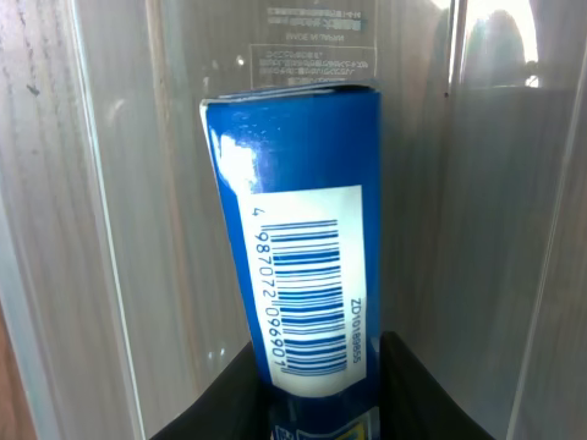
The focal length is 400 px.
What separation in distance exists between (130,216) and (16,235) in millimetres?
42

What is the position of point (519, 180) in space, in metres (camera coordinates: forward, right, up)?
(0.177, 0.106, 0.019)

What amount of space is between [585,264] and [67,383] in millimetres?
258

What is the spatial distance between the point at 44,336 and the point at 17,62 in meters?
0.108

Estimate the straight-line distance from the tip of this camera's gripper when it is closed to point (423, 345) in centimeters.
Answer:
12.5

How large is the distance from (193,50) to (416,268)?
13.2cm

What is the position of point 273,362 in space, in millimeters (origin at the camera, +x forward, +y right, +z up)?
(72, -4, -26)

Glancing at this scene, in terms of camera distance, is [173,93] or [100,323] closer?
[173,93]

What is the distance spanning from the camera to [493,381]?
21.4 centimetres

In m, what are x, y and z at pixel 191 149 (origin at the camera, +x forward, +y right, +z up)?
(0.157, -0.039, 0.027)

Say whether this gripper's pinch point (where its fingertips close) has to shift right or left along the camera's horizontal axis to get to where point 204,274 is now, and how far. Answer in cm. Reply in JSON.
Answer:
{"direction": "left", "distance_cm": 4.5}

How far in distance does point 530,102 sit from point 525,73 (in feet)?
0.041

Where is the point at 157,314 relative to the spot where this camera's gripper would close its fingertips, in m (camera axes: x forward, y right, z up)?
(0.082, -0.066, -0.007)

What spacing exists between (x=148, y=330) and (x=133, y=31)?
0.120 m

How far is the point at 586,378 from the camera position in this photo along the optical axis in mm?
222

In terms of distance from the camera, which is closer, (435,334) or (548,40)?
(548,40)

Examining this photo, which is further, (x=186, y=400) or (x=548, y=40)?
(x=186, y=400)

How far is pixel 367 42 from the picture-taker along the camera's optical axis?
0.497 ft

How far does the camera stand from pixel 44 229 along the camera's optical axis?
0.527 feet

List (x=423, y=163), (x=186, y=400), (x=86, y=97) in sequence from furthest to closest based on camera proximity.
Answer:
(x=186, y=400)
(x=423, y=163)
(x=86, y=97)

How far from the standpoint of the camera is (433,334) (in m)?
0.198

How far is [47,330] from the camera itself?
0.173 meters

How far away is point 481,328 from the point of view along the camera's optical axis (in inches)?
7.91

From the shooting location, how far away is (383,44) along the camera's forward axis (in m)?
0.152

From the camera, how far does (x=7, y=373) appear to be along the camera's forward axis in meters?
0.178

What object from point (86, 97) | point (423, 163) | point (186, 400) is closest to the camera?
point (86, 97)

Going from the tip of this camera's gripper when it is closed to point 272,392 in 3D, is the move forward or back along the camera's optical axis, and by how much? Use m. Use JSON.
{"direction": "back", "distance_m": 0.020}
